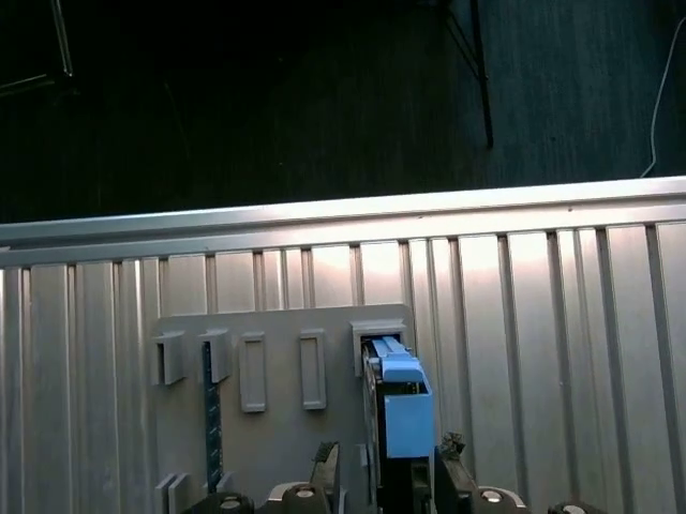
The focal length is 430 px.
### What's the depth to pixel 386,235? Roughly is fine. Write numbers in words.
Three hundred forty-one millimetres.

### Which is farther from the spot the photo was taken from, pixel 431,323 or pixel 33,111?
Pixel 33,111.

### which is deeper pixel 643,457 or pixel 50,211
Pixel 50,211.

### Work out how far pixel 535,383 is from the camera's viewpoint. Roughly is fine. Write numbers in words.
Three hundred thirty-five millimetres.

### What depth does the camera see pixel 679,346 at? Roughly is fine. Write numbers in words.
Three hundred thirty-three millimetres.

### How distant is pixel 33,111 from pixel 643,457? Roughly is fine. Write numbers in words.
One thousand four hundred ninety-nine millimetres.

